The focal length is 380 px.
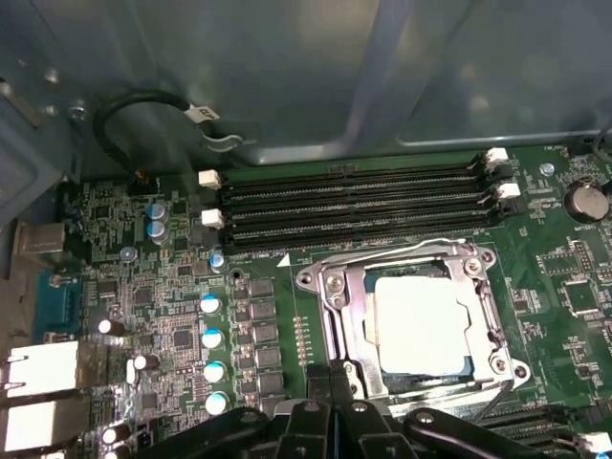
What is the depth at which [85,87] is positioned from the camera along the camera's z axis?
133mm

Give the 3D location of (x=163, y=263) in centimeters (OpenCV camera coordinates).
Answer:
(-6.6, 1.4, 17.8)

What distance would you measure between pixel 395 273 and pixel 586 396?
105 millimetres

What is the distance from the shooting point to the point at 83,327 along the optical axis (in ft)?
0.542

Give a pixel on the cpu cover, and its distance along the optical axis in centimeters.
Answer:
[339, 320], 17.2 centimeters

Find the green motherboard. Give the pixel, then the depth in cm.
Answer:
(173, 316), 17.1 cm

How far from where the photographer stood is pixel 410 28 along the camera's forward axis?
130 mm

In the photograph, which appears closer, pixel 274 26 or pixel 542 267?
pixel 274 26

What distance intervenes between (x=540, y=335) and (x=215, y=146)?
0.181 m

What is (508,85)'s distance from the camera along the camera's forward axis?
0.166m

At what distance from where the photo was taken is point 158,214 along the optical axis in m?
0.178

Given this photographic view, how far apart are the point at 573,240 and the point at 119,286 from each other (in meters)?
0.232

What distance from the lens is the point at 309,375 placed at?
0.458 ft

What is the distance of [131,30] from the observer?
0.117 metres

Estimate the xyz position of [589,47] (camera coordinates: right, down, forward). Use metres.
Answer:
(0.114, -0.074, 0.150)

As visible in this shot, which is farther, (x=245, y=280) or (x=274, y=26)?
(x=245, y=280)

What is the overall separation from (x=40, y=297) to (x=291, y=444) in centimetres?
13.0

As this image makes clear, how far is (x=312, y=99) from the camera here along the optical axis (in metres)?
0.161

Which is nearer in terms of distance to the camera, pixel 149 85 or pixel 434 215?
pixel 149 85
